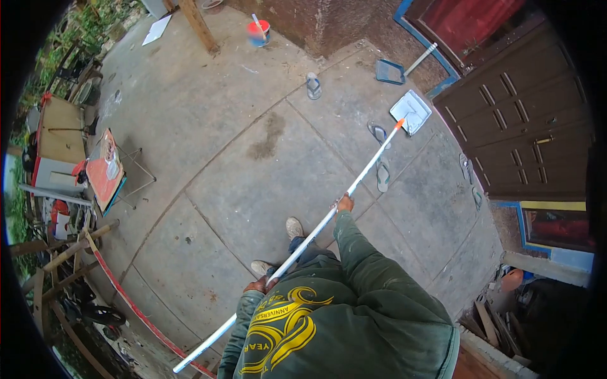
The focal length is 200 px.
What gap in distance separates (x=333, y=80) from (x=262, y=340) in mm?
1565

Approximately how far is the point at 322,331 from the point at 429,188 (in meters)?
1.523

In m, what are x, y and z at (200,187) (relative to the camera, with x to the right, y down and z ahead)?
(-0.738, -0.025, 1.277)

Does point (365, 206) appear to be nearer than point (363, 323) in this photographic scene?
No

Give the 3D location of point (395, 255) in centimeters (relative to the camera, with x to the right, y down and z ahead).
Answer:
(72.0, 49.6, 133.4)

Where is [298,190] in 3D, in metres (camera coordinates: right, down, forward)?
(-0.029, -0.004, 1.316)

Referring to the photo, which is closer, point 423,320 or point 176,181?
point 423,320

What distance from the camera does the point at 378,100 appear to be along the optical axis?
1.344 meters

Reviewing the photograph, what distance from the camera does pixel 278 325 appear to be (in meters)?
0.296

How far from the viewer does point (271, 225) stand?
1.300 m

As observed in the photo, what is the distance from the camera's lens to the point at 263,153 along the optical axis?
1.317 metres

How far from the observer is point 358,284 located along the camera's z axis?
1.192 ft

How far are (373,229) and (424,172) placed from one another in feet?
2.098

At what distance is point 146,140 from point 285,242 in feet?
5.006

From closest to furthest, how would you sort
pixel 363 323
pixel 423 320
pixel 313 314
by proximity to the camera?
pixel 423 320 < pixel 363 323 < pixel 313 314

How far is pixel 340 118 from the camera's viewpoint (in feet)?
4.360

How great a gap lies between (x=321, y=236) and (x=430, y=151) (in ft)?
3.752

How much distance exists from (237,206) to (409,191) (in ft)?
4.143

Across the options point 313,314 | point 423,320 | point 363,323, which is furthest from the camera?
point 313,314

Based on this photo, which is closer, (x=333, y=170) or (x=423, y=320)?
(x=423, y=320)

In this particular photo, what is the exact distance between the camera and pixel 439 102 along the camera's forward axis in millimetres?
1298

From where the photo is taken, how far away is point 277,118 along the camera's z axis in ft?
4.285

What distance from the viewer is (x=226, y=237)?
1.281 meters
